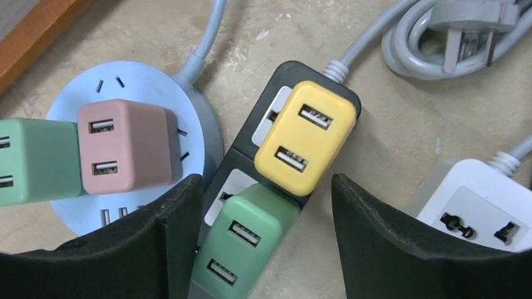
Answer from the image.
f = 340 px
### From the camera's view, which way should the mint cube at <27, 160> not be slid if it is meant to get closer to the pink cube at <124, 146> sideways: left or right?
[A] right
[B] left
[B]

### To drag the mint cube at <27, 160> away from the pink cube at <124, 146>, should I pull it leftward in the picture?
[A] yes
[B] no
[A]

